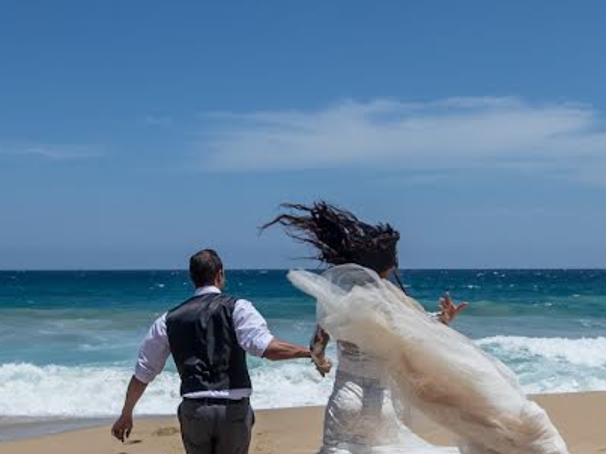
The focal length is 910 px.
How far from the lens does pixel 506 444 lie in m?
3.47

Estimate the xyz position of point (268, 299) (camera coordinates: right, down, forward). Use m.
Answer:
(-1.56, 3.35, 41.09)

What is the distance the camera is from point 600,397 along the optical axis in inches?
477

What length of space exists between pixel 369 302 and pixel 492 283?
64355 millimetres

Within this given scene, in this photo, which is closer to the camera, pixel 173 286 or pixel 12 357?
pixel 12 357

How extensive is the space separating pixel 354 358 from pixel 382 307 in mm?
504

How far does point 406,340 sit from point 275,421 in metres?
7.46

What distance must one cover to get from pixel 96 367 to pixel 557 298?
30.6 metres

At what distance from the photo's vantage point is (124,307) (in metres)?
36.9

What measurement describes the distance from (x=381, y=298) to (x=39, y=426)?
877 cm

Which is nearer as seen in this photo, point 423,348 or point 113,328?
point 423,348

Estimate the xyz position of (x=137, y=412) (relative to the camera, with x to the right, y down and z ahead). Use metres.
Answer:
(-2.18, 2.46, 11.88)

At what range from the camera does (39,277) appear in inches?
3102

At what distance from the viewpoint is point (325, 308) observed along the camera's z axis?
12.7 ft

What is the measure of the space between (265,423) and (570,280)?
67.3 metres

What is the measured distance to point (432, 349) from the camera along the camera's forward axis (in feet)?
11.8

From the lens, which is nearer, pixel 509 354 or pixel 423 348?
pixel 423 348

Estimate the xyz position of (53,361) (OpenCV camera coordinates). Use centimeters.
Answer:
(-512, 278, 1859)

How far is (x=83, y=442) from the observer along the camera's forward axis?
9.52 m

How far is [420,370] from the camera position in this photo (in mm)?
3616

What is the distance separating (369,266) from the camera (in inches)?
174

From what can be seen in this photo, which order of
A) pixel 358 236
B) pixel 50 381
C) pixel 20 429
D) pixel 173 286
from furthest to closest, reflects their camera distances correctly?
pixel 173 286 → pixel 50 381 → pixel 20 429 → pixel 358 236

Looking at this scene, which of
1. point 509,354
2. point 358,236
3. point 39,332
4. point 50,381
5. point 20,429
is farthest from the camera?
point 39,332
